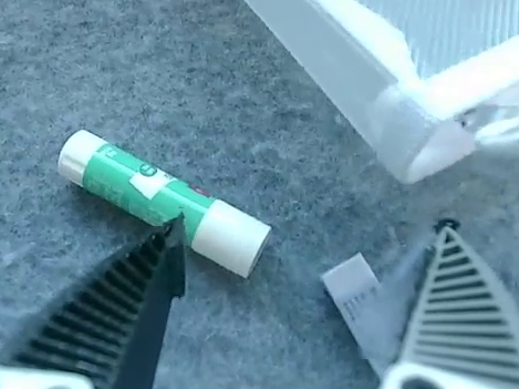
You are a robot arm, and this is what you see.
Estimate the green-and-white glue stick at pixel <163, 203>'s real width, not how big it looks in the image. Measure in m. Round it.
About 0.02 meters, judging by the image.

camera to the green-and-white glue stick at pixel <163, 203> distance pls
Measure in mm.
Somewhere near 182 millimeters.

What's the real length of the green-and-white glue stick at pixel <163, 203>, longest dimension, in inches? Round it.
That's around 3 inches.

